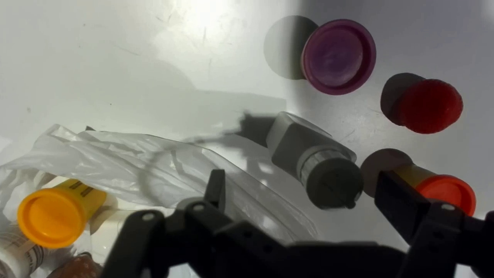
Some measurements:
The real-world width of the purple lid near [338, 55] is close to 5.0 centimeters.
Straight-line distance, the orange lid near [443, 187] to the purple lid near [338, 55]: 13.5 centimeters.
